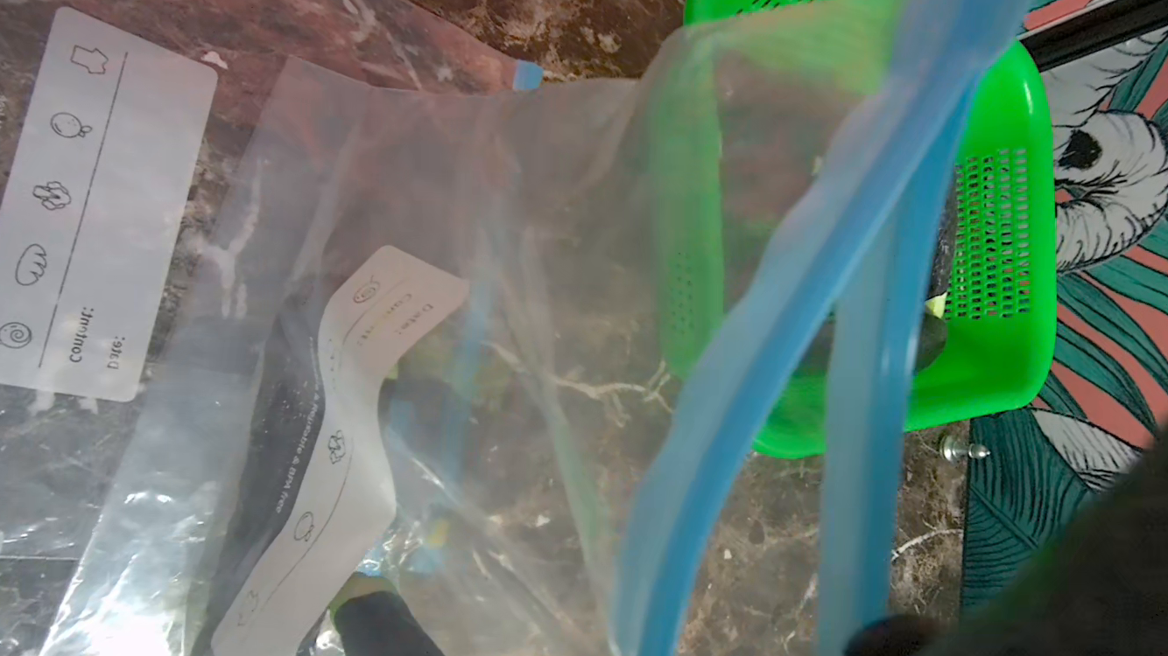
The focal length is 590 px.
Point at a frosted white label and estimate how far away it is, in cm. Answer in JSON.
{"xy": [67, 292], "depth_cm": 23.2}
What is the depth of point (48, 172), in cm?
22.9
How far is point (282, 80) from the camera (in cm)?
27.1
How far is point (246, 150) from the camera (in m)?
0.264
